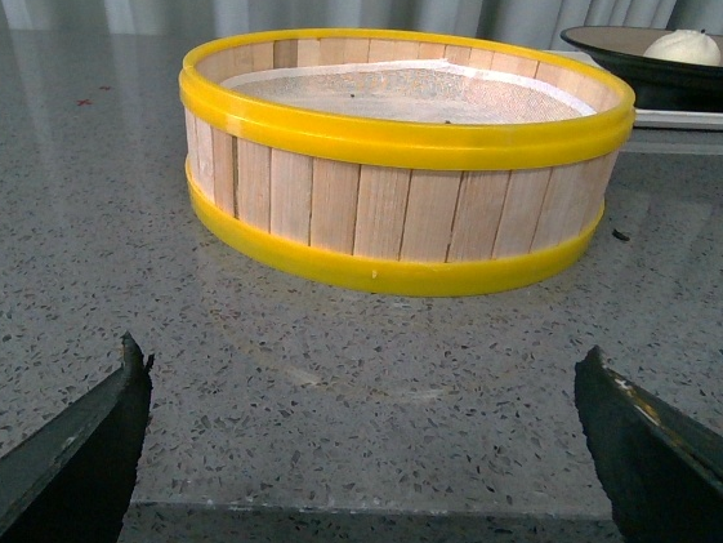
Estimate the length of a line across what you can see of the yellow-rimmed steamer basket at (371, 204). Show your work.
Real size ≈ 17.8 cm
Opposite edges: (188, 145), (607, 179)
Size in pixels = √((607 - 188)² + (179 - 145)²) = 420 px
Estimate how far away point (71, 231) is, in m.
0.233
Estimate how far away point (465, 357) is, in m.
0.172
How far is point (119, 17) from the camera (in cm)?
70.3
